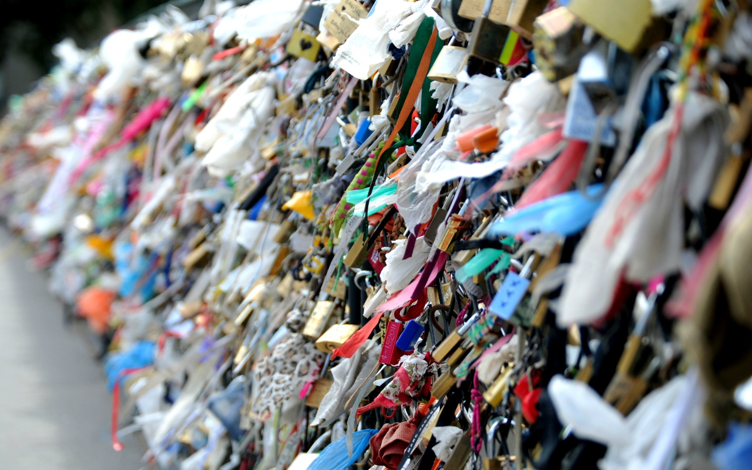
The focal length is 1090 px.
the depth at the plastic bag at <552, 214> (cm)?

79.6

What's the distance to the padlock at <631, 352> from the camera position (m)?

0.799

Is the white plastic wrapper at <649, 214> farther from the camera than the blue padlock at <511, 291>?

No

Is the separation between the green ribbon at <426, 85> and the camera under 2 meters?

Yes

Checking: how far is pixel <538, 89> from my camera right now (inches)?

34.1

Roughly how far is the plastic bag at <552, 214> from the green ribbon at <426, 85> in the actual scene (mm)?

388

